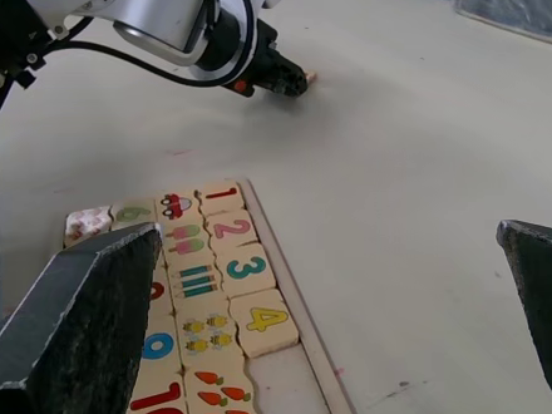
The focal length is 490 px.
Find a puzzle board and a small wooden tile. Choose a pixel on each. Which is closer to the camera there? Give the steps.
Puzzle board: pixel (237, 394), depth ≈ 20.8 cm
Small wooden tile: pixel (246, 269), depth ≈ 26.7 cm
Depths: 20.8 < 26.7
Closer to the camera: puzzle board
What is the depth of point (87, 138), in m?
0.408
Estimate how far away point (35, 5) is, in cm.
28.9
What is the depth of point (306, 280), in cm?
26.5
